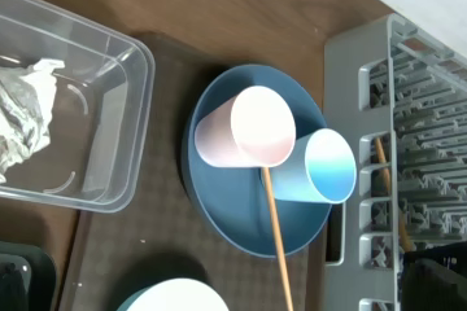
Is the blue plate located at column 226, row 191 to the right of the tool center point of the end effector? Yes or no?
yes
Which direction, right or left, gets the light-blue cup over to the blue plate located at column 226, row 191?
left
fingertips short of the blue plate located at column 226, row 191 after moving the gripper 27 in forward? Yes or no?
no
